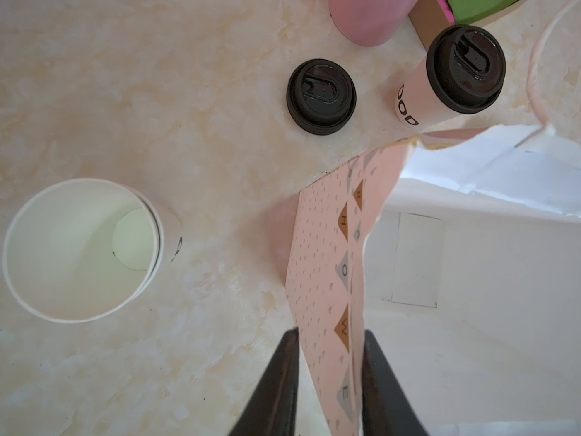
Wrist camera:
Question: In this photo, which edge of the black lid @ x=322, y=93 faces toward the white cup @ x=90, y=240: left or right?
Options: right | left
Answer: left

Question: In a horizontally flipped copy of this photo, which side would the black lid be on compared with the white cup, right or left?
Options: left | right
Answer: left

